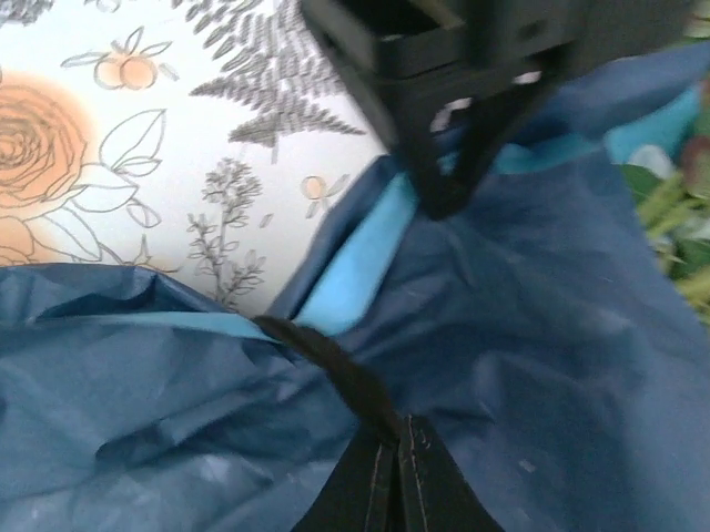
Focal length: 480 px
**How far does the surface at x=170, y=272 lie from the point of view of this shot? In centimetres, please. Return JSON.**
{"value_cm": 15.6}

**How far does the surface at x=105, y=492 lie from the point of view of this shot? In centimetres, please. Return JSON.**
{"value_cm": 12.5}

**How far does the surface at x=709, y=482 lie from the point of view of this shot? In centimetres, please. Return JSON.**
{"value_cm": 11.6}

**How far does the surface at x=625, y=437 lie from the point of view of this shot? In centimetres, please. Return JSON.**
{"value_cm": 11.9}

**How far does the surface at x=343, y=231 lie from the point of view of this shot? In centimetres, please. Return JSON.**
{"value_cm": 15.1}

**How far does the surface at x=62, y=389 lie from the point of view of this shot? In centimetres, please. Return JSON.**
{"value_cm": 10.8}

